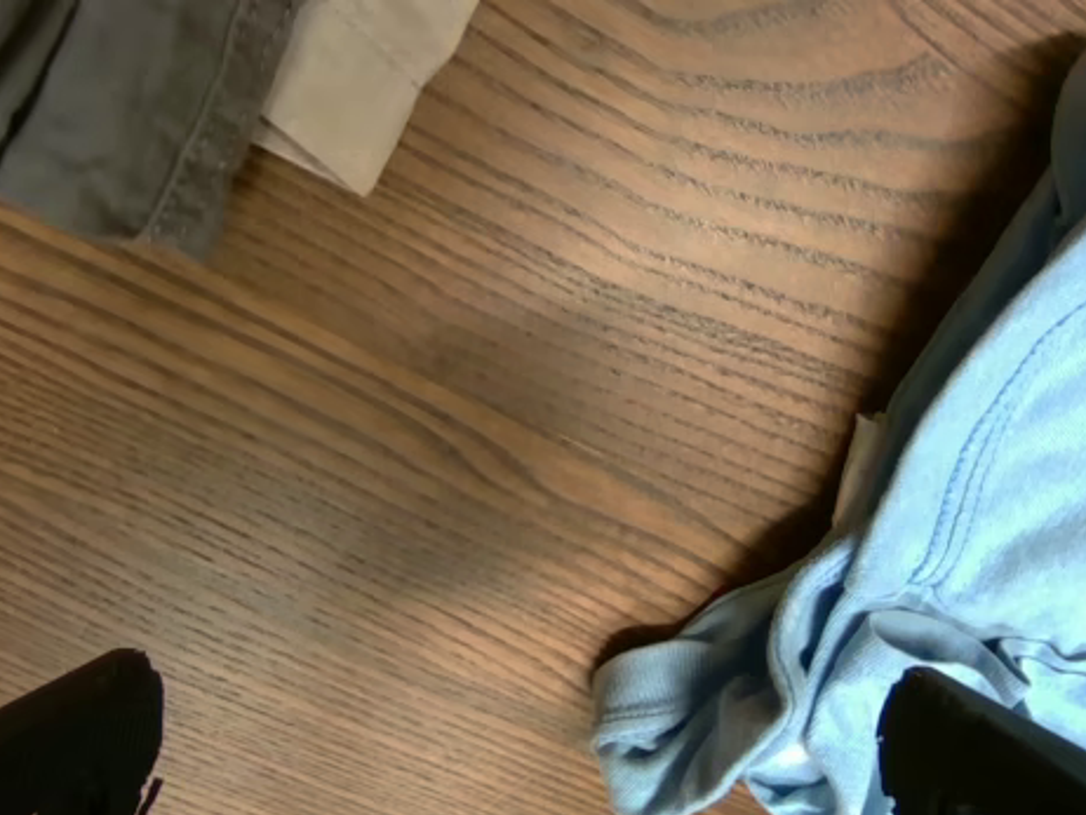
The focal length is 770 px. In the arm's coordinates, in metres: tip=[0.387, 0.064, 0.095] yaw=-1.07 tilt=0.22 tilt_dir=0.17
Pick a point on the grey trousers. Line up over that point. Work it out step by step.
Grey trousers: at (71, 104)
Going straight down, the gripper lands at: (494, 459)
Offset right in the picture ≈ -0.070 m
Offset up in the picture ≈ 0.075 m
Picture right, in the arm's axes = (cos(yaw), sin(yaw)) = (cos(-1.07), sin(-1.07)) = (0.480, -0.877)
Picture up, in the arm's axes = (-sin(yaw), cos(yaw)) = (0.877, 0.480)
Move = offset right × picture right + offset up × picture up = -0.070 × (0.480, -0.877) + 0.075 × (0.877, 0.480) = (0.032, 0.097) m
Target = tip + move = (0.387, 0.064) + (0.032, 0.097) = (0.419, 0.161) m
Length of the move = √(0.032² + 0.097²) = 0.102 m
Lined up before the move (within 0.02 m)? 0.102 ≥ 0.02, so no
